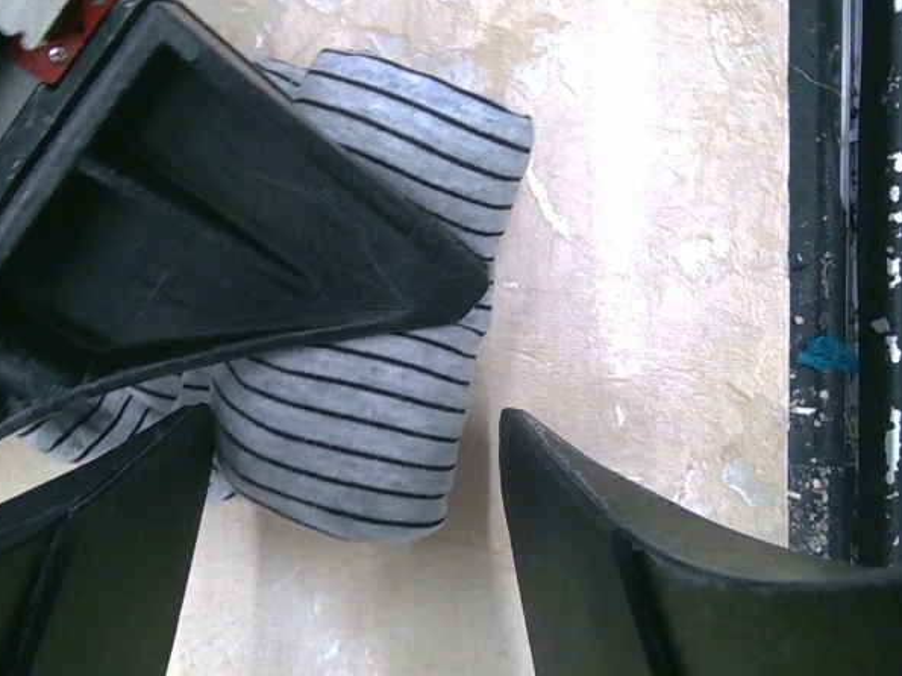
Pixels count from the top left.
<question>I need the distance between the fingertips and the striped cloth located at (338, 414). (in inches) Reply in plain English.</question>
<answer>Close to 0.7 inches.</answer>
